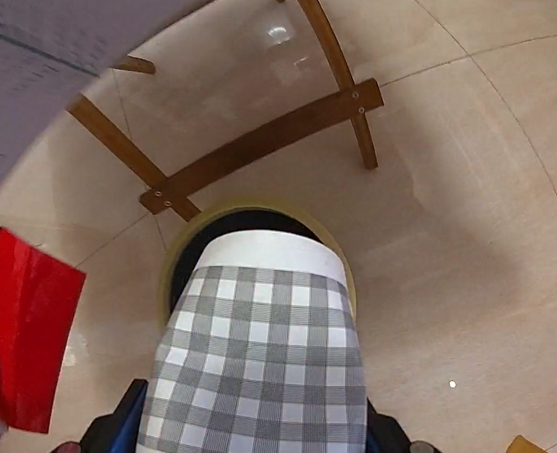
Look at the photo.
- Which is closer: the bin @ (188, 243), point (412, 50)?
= bin @ (188, 243)
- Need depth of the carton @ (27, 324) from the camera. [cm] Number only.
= 9.8
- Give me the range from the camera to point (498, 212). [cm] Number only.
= 48.4
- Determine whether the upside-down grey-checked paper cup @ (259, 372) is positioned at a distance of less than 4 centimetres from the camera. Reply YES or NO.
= NO.
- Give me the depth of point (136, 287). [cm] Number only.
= 67.3
